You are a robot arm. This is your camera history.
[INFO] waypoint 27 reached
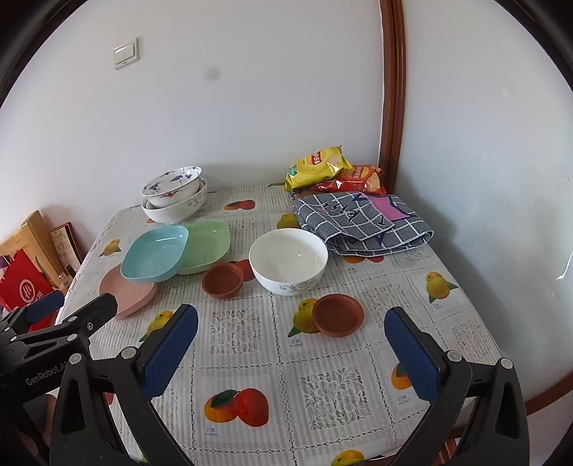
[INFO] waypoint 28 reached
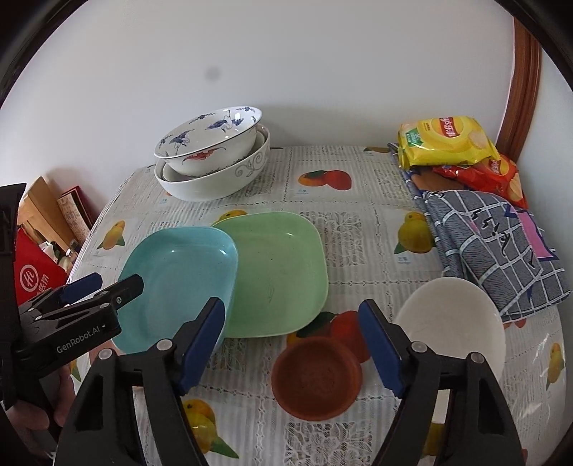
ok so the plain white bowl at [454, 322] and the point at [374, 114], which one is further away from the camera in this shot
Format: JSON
{"estimate": "point at [374, 114]"}
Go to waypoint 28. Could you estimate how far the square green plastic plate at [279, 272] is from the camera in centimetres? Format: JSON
{"estimate_cm": 24.2}
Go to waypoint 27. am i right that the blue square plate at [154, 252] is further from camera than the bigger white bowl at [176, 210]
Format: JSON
{"estimate": false}
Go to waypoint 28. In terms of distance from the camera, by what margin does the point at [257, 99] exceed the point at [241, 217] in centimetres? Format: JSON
{"estimate_cm": 9.3}
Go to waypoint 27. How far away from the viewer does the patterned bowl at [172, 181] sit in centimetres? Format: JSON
{"estimate_cm": 57.9}
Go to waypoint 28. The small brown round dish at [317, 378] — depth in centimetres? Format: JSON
{"estimate_cm": 16.2}
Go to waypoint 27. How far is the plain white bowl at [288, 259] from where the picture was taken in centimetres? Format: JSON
{"estimate_cm": 38.5}
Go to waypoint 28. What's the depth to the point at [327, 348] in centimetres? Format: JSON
{"estimate_cm": 16.6}
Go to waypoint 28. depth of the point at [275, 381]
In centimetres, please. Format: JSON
{"estimate_cm": 15.0}
